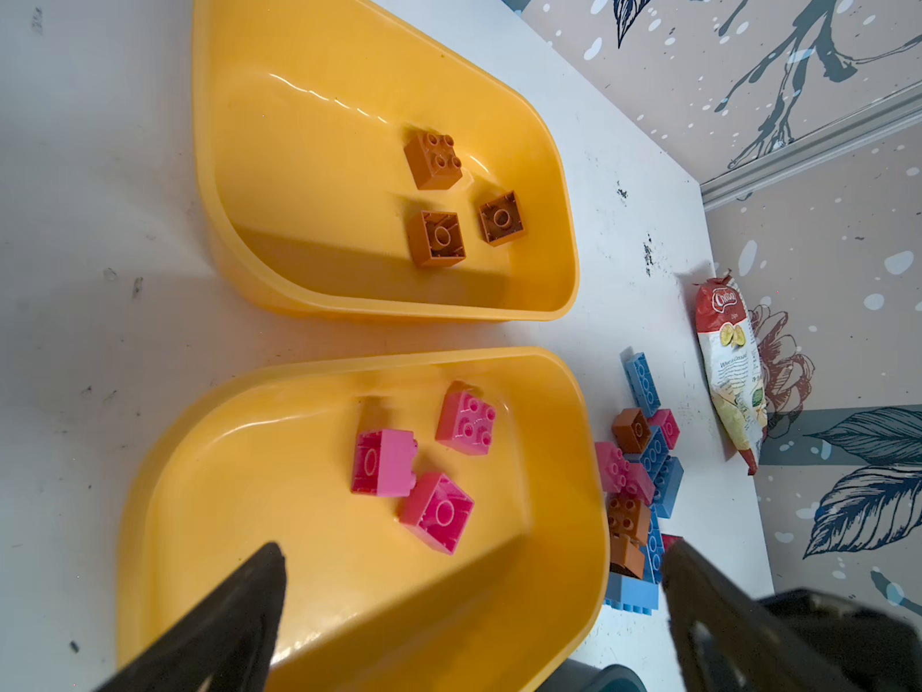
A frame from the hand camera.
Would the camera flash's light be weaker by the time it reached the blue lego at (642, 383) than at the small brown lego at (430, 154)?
yes
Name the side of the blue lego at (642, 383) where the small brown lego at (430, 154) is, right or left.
left
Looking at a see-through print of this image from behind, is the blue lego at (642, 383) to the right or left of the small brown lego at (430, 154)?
left
